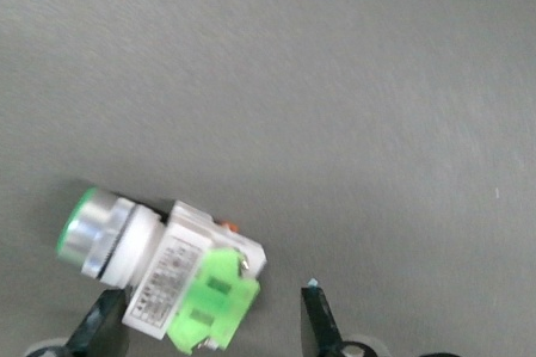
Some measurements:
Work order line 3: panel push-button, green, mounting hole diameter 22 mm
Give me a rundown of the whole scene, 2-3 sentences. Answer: A push-button style switch lies on its side on a plain grey surface, toward the lower left. It has a metallic collar with a green edge, a white body with a printed label, and a bright green block attached. Two black gripper fingers poke in from the bottom edge, and the rest of the surface is mostly empty.
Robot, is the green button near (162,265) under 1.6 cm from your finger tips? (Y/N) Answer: N
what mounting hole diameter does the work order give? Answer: 22 mm
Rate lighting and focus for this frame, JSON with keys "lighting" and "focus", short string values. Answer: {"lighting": "fairly even, soft shadows", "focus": "slightly soft, fine label text not readable"}
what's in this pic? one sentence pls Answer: A panel push-button switch with a white body and green block lying on a grey surface, with black gripper fingers at the bottom of the frame.
